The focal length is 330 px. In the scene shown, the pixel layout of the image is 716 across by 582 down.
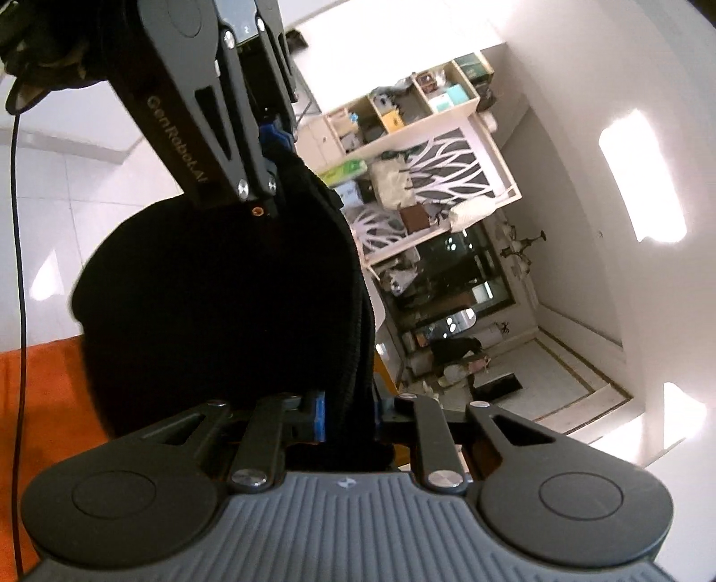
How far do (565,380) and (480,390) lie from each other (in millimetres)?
1194

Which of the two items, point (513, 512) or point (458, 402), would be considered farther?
point (458, 402)

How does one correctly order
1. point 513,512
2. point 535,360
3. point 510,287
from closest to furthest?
1. point 513,512
2. point 535,360
3. point 510,287

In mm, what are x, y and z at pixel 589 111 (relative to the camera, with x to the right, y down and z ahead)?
(1498, -1181, 1425)

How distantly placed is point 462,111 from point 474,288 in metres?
3.652

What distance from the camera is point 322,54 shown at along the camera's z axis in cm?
208.6

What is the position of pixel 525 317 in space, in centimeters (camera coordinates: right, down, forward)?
(299.4, 27.6, 512.1)

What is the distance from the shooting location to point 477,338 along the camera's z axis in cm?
522.7

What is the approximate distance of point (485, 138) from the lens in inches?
85.21

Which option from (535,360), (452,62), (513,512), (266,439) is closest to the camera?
(513,512)

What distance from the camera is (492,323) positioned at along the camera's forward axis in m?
5.295

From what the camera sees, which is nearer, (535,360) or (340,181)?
(340,181)

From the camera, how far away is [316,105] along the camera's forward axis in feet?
7.204

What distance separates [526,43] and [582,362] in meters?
3.660

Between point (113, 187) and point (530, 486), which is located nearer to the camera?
point (530, 486)

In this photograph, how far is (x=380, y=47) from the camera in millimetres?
1984

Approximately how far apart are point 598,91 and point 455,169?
4.170 ft

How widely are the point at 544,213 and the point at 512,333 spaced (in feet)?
8.438

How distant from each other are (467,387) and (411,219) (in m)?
3.100

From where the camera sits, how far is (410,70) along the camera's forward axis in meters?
1.995

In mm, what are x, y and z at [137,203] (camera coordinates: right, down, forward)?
(-1027, -476, 1343)

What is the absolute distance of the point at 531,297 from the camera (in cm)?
495.8

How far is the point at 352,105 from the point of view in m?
2.183
